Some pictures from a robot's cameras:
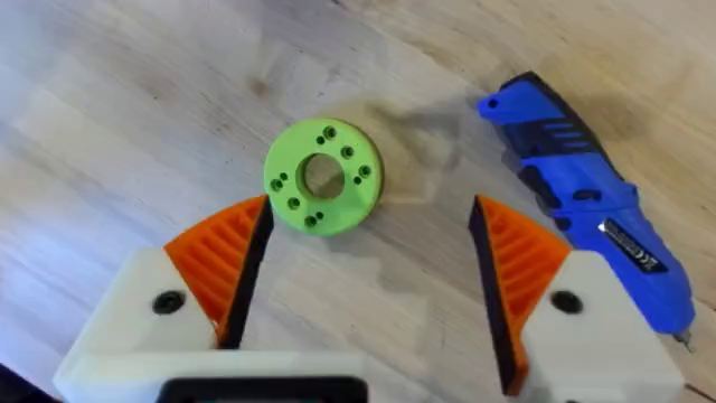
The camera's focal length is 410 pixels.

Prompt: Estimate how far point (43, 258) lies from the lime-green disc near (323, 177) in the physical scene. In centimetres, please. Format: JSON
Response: {"answer_cm": 27.8}

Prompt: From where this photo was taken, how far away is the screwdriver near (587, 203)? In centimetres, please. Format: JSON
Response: {"answer_cm": 26.0}

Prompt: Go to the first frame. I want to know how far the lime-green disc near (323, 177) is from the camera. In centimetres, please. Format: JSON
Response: {"answer_cm": 32.3}

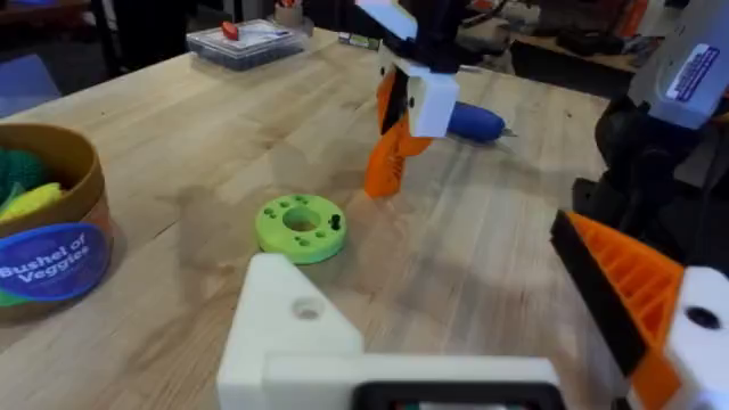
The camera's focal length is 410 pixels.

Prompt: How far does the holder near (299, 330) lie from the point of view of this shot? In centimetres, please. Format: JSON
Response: {"answer_cm": 10.3}

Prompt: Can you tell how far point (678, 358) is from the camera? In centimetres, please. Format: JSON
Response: {"answer_cm": 9.9}

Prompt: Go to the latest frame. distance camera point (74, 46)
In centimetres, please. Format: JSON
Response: {"answer_cm": 286.7}

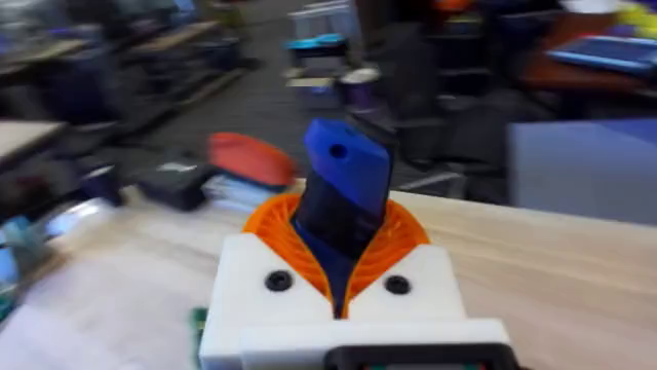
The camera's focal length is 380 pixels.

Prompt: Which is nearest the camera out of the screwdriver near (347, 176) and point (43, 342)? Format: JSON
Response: {"answer": "screwdriver near (347, 176)"}

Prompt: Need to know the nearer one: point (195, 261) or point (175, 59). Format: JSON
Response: {"answer": "point (195, 261)"}

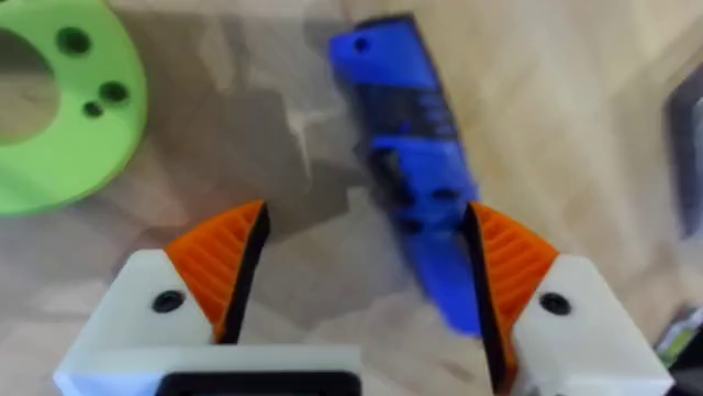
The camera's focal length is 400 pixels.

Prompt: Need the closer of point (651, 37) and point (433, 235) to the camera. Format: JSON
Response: {"answer": "point (433, 235)"}

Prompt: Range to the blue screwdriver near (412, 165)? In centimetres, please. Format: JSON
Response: {"answer_cm": 19.0}

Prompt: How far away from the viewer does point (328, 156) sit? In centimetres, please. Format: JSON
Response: {"answer_cm": 20.7}

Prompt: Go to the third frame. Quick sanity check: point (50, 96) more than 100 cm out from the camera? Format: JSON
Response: {"answer": true}

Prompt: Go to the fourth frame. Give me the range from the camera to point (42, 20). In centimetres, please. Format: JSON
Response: {"answer_cm": 12.3}

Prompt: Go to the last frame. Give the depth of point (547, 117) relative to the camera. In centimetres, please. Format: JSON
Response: {"answer_cm": 27.8}

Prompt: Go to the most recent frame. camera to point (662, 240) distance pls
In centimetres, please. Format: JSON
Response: {"answer_cm": 41.8}

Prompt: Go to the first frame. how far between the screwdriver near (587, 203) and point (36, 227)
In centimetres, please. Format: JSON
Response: {"answer_cm": 45.5}

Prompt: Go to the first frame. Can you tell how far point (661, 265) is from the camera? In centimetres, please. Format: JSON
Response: {"answer_cm": 25.2}

